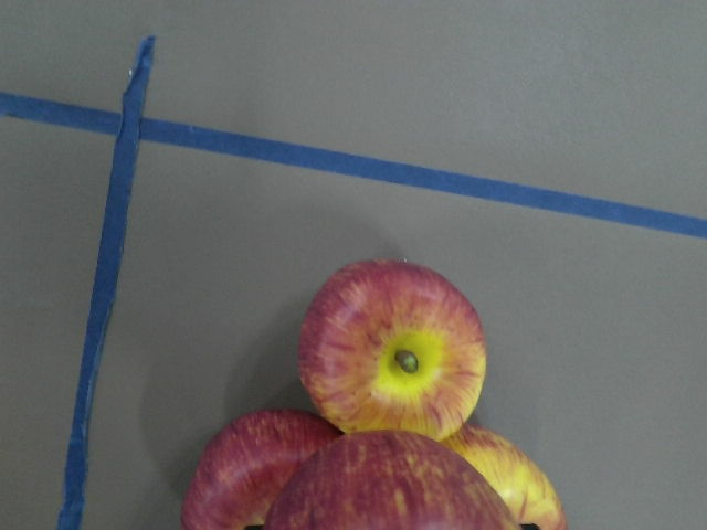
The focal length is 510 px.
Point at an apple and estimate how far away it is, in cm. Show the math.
Location: (393, 345)
Endpoints: (299, 340), (485, 354)
Size in the image = √((485 − 299)² + (354 − 340)²) = 187 px
True size ≈ 6.5 cm
Depth = focal length × true size / size in the image = 510 × 6.5 / 187 = 17.7 cm
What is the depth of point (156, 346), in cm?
22.0
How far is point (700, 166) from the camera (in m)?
0.253
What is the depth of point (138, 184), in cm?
21.9
